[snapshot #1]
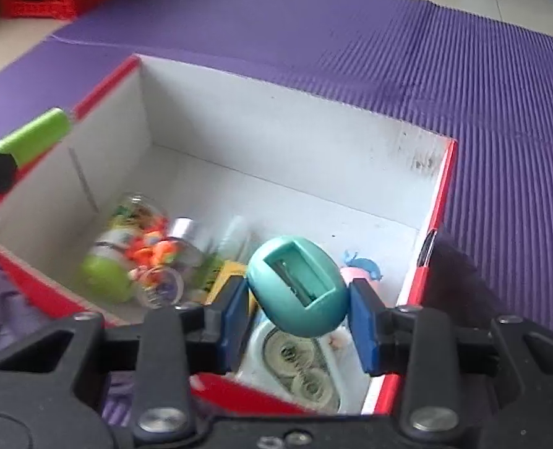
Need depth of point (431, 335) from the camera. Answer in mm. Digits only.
84
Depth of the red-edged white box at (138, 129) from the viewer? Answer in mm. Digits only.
411
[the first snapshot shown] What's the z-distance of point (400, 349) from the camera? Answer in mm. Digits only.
95
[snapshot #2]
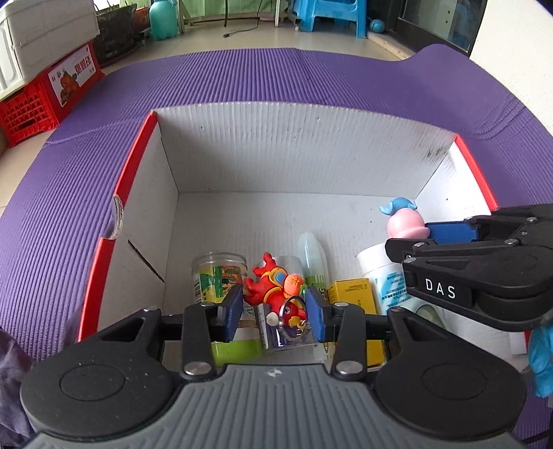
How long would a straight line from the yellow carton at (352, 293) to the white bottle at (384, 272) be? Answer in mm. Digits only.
35
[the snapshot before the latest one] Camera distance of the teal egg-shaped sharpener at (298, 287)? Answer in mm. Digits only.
141
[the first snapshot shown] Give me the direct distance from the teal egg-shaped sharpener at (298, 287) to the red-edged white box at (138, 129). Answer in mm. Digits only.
320
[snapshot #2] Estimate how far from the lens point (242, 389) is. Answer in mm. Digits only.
52
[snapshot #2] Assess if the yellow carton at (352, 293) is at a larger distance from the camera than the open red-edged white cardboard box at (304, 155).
No.
